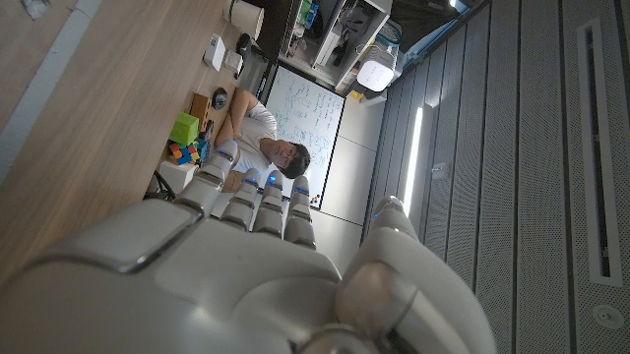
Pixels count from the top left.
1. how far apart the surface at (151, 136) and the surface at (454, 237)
169 centimetres.
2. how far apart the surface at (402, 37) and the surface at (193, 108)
213 centimetres.
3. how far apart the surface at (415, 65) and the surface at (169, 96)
269 centimetres.
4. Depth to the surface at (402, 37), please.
205 centimetres.
